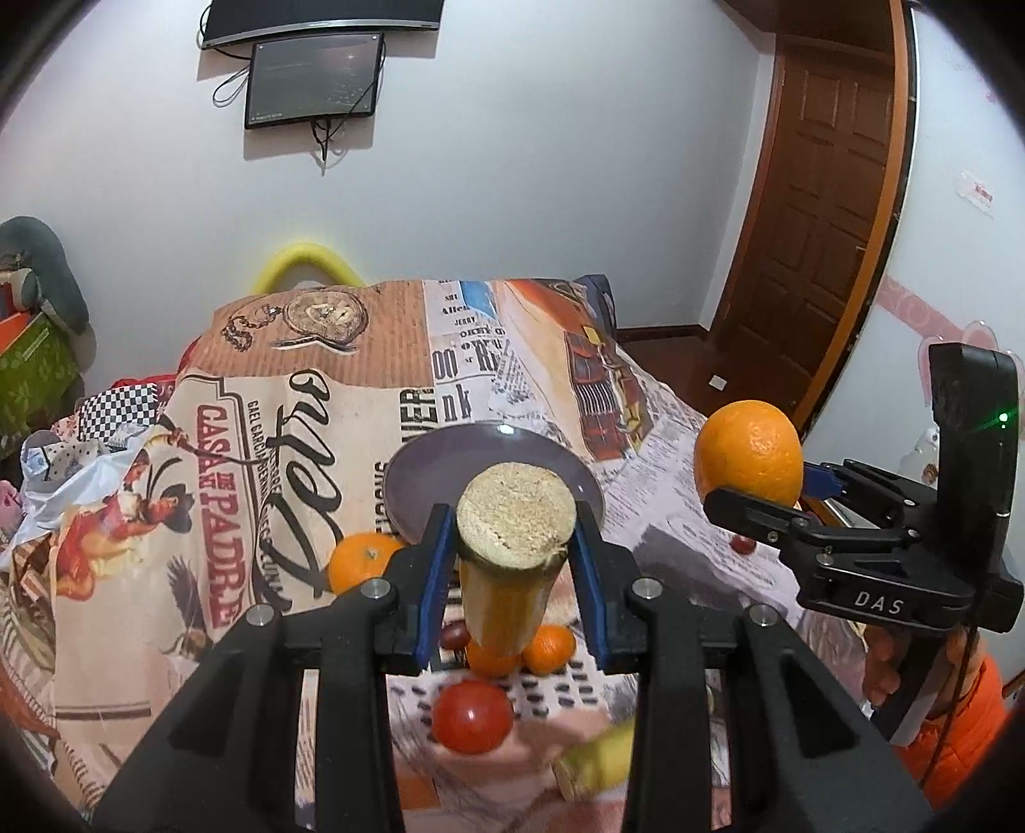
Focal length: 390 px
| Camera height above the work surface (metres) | 0.268 |
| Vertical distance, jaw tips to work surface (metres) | 0.162 |
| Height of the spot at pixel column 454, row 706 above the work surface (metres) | 0.038 |
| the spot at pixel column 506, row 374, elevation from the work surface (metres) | 0.000 |
